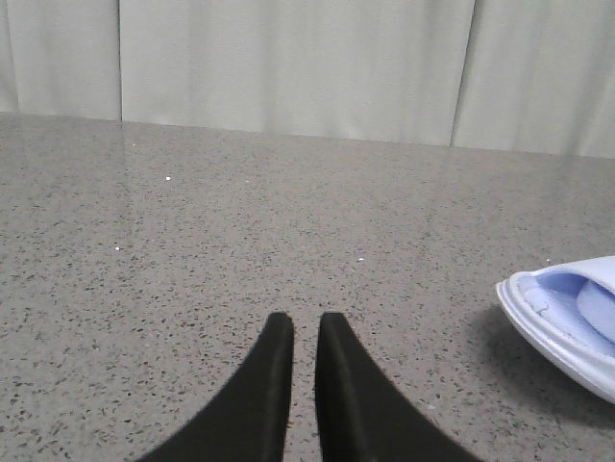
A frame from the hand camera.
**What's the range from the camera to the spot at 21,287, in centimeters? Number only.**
26.6

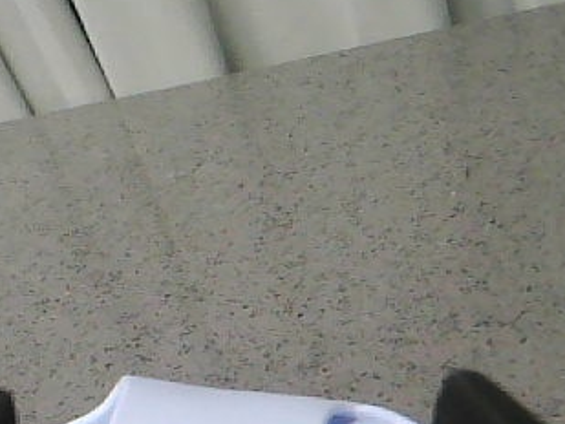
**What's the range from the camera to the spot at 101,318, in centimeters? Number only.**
46.8

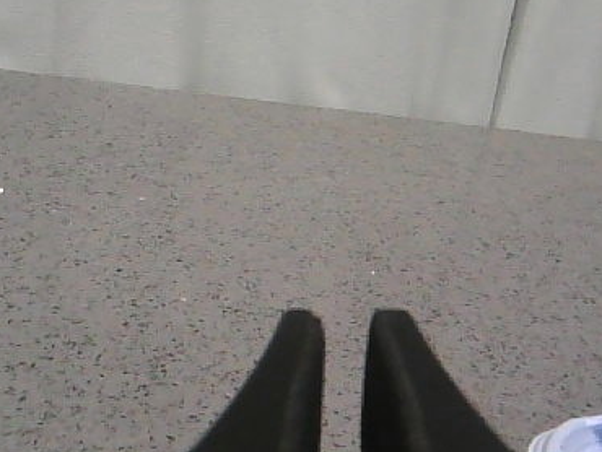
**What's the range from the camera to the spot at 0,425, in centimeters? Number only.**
29.3

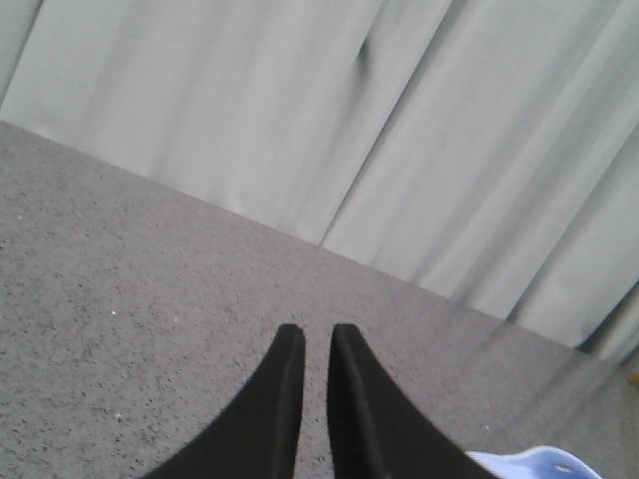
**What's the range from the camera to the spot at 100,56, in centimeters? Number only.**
55.2

